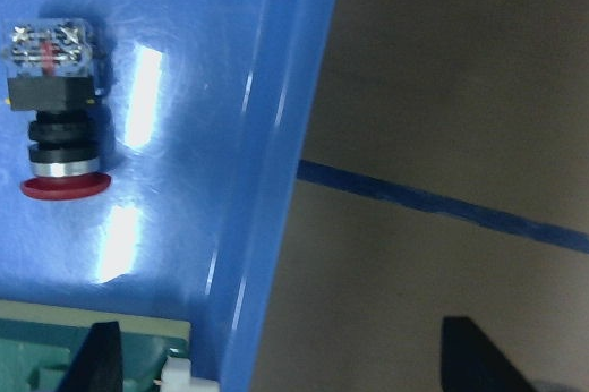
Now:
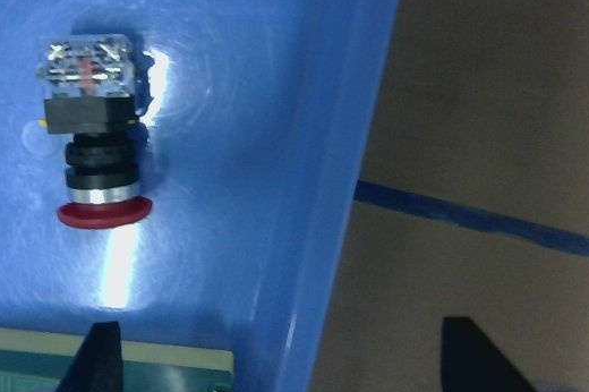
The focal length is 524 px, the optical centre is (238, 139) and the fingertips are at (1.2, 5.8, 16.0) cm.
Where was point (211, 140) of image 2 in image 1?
[168, 121]
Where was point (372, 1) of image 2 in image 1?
out of view
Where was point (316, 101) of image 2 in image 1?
[263, 89]
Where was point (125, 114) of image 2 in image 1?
[84, 94]
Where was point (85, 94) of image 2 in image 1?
[46, 74]
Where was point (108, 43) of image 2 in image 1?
[67, 27]
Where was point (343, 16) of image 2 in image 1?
[288, 9]
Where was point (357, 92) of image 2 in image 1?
[298, 81]
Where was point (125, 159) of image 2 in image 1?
[83, 135]
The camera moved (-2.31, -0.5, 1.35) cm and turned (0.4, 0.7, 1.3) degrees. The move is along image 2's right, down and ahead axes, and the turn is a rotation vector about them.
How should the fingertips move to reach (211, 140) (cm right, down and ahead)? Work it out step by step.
Match in image 1: (168, 121)
Lens distortion: small
Corrected for the turn = (168, 121) rotated by (-0.4, -0.7, -1.3) degrees = (161, 126)
Disparity in x = 161 − 211 = -50 px
Pixels from centre = 161 − 238 = -77 px
Depth = (focal length × move right − pixels from centre × move ahead) ÷ disparity = (524 × (-2.31) − (-77) × 1.35) ÷ (-50) = (-1210.44 − (-103.95)) ÷ (-50) = -1106.49 ÷ (-50) = 22.1 cm
Right of the camera = (x − centre x) × depth ÷ focal length = (211 − 238) × 22.1 ÷ 524 = -1.1 cm
Down from the camera = (y − centre y) × depth ÷ focal length = (140 − 139) × 22.1 ÷ 524 = 0.0 cm
Offset = (right, down, depth) − fingertips = (-1.1, 0.0, 22.1) − (1.2, 5.8, 16.0) = (-2.3, -5.8, 6.1) cm
Is that point where the fingertips would close? no
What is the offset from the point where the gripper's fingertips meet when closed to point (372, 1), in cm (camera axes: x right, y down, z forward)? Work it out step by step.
Match in image 1: out of view, so can't triangulate
Depth by eye ≈ 19.7 cm
Right of the camera = (x − centre x) × depth ÷ focal length = (372 − 238) × 19.7 ÷ 524 = 5.0 cm
Down from the camera = (y − centre y) × depth ÷ focal length = (1 − 139) × 19.7 ÷ 524 = -5.2 cm
Offset = (right, down, depth) − fingertips = (5.0, -5.2, 19.7) − (1.2, 5.8, 16.0) = (3.8, -11.0, 3.7) cm
Is that point where the fingertips would close? no
